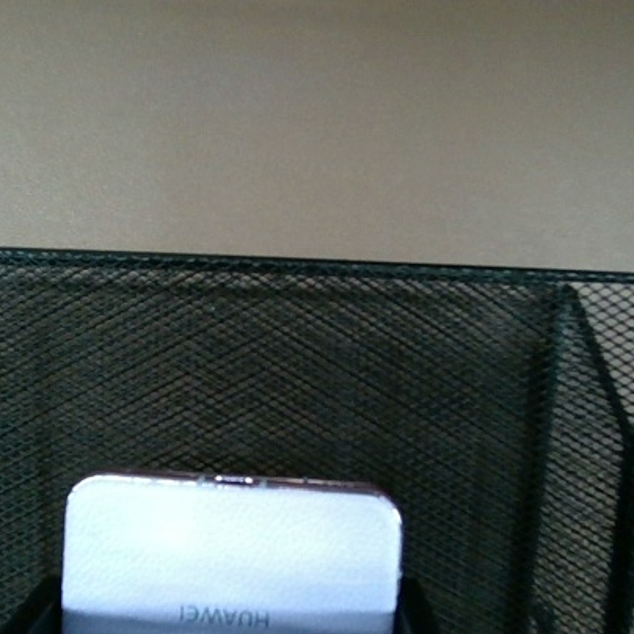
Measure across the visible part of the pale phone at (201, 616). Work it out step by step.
Actual size ≈ 7.2 cm
Endpoints: (64, 611), (393, 623)
Size in pixels = √((393 − 64)² + (623 − 611)²) = 329 px
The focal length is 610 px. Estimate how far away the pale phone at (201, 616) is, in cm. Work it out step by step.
Depth = focal length × actual size ÷ size in pixels = 610 × 7.2 ÷ 329 = 13.3 cm
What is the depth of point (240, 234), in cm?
23.2
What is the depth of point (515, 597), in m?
0.254
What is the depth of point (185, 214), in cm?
23.0
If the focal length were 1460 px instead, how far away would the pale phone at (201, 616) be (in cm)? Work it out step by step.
Depth = focal length × actual size ÷ size in pixels = 1460 × 7.2 ÷ 329 = 32.0 cm
